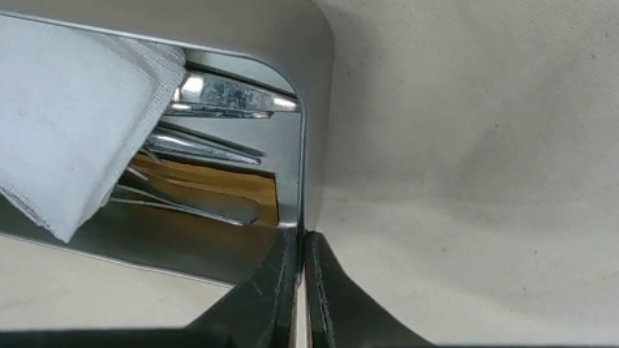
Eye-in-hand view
Question: how much further forward from the jaw tips to the fabric near [56, 129]
Give it in centimeters.
Answer: 1.6

Question: Tell me which way, left or right, the TCP should go for the fabric near [56, 129].
Answer: left

